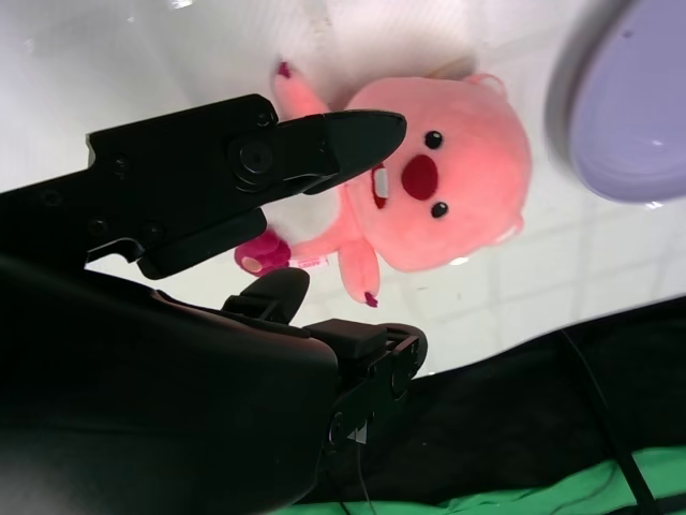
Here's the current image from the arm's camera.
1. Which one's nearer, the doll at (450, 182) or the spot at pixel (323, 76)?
the doll at (450, 182)
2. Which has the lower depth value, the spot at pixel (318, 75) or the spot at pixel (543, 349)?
the spot at pixel (318, 75)
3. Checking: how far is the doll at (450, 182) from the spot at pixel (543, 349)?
62.9 cm
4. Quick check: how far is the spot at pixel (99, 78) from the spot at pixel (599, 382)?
77.9 cm
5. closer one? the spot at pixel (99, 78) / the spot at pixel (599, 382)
the spot at pixel (99, 78)
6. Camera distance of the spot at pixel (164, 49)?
25.1 cm
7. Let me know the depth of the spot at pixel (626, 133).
30.5 cm
